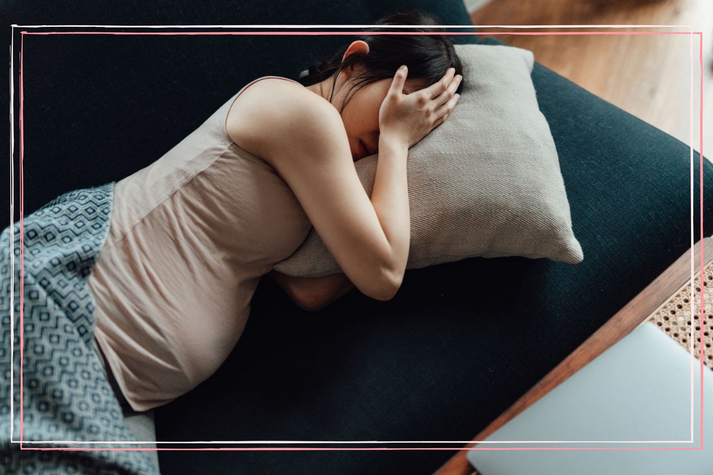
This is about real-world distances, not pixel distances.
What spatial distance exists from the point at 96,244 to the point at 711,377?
3.59 feet

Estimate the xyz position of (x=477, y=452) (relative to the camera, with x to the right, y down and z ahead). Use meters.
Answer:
(0.22, 0.40, 1.01)

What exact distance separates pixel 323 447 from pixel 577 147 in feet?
2.68

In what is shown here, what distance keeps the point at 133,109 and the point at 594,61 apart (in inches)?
66.2

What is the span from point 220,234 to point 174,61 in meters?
0.42

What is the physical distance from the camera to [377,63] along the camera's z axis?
93 cm

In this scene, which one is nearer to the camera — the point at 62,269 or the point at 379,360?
the point at 62,269

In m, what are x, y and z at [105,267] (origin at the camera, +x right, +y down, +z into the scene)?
(-0.40, 0.05, 0.87)

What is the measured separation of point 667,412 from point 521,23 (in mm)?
1669

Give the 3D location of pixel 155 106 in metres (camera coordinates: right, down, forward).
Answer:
(-0.40, -0.26, 1.10)

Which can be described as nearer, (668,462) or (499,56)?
(668,462)

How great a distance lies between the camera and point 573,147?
47.2 inches

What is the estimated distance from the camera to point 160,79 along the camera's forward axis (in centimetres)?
109

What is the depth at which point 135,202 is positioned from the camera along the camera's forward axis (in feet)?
2.97

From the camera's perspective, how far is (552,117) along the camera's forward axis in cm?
125

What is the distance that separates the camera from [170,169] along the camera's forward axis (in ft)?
2.95

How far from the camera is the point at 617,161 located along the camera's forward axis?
3.84 feet

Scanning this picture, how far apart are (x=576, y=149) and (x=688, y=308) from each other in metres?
0.56

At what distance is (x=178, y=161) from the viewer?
899 mm

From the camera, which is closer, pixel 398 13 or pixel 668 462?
pixel 668 462

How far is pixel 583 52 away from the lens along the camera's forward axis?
81.4 inches
